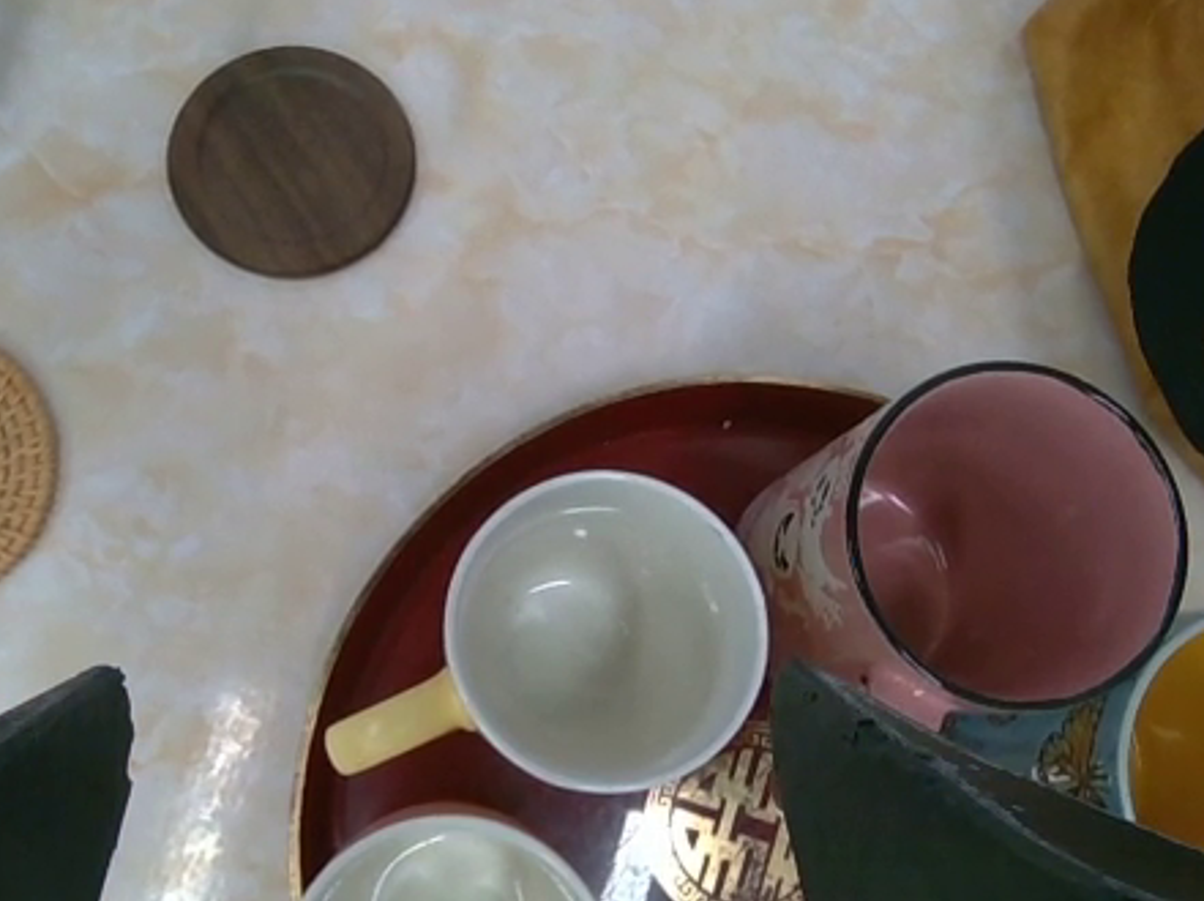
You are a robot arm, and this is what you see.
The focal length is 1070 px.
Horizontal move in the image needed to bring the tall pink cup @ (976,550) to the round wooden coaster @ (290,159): left.
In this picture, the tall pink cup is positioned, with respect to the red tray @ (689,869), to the right.
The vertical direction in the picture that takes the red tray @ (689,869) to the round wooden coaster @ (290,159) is up.
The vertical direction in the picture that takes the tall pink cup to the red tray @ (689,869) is down.
